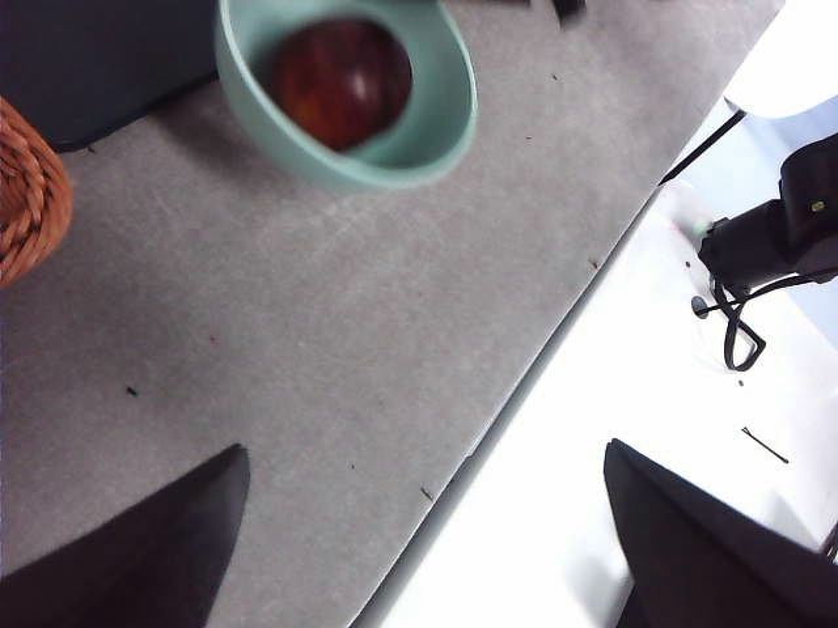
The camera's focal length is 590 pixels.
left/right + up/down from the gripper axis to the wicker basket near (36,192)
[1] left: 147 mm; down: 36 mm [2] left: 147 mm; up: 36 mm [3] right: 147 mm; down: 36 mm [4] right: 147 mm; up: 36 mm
2
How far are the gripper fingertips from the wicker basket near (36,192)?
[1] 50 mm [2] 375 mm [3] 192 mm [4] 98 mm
3
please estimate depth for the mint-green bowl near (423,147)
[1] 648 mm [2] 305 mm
2
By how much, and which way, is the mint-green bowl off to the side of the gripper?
left: 4 mm
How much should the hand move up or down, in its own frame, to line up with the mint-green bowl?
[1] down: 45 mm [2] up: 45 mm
2
